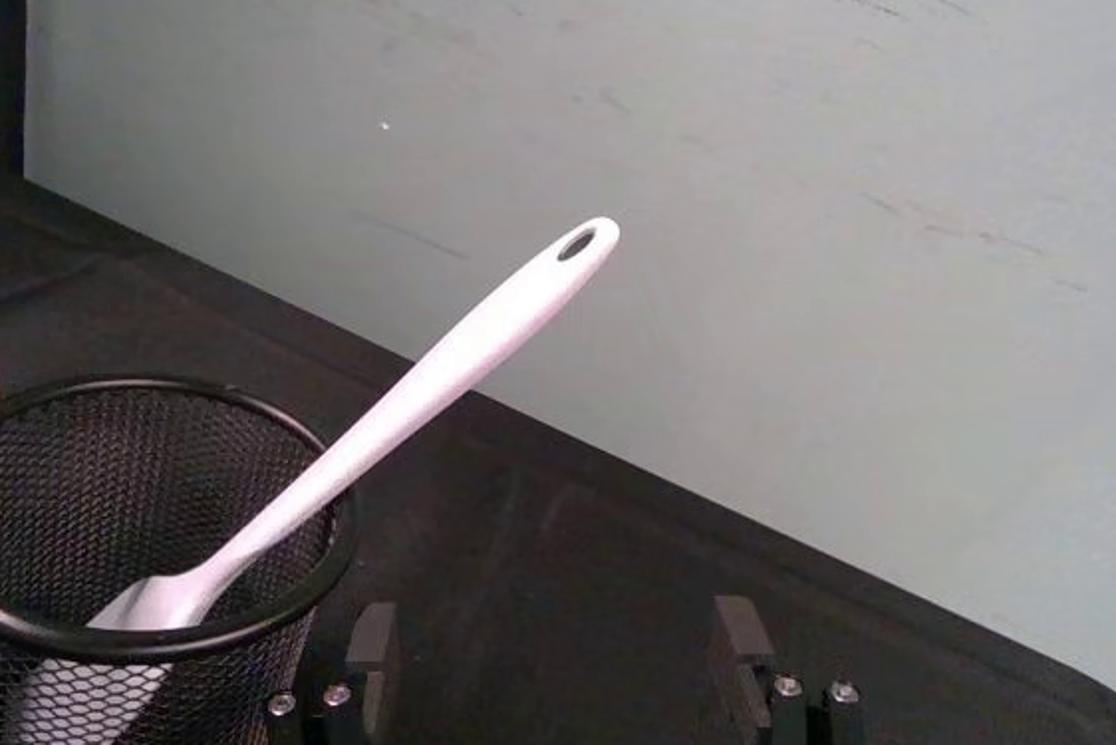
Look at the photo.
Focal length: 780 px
Measured along its longest side, the handle at (545, 285) is about 12 centimeters.
The breadth of the handle at (545, 285) is about 1 centimeter.
